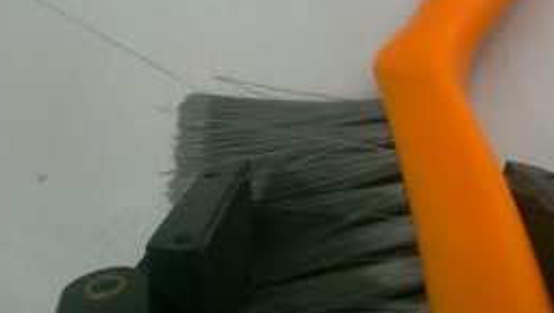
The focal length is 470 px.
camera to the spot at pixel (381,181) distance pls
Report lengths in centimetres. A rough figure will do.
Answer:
around 10 cm
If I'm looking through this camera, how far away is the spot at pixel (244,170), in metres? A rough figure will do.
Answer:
around 0.10 m
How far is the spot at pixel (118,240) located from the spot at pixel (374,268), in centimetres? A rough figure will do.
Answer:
around 8 cm
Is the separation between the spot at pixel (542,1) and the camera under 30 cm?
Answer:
yes
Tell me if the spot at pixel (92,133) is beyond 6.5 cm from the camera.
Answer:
yes
